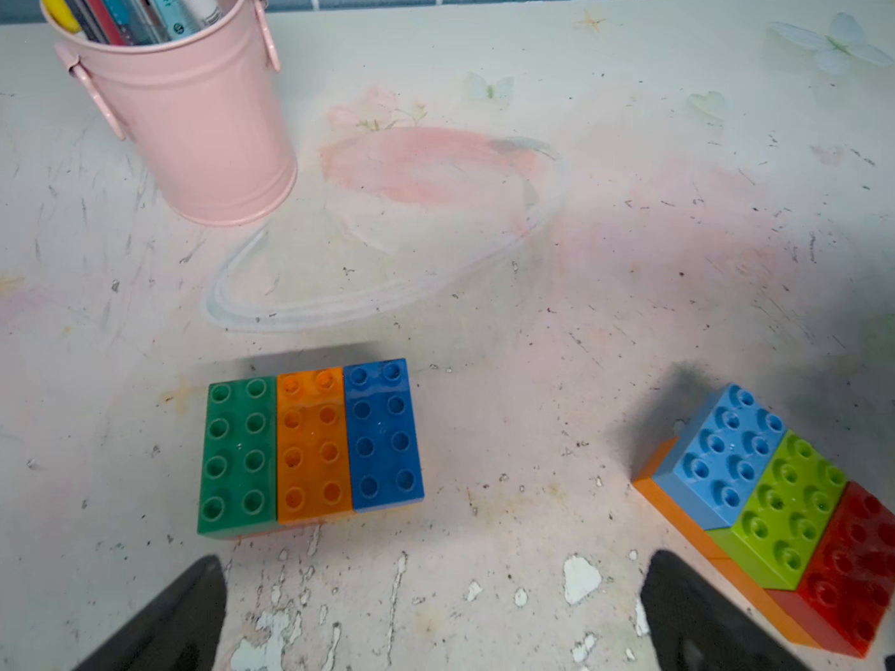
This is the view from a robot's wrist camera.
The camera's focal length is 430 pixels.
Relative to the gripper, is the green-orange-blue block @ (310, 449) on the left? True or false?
true
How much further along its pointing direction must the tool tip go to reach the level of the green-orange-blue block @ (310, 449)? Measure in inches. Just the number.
3.5
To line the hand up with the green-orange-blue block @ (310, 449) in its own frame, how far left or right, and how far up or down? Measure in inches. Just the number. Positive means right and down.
-2.2, 2.1
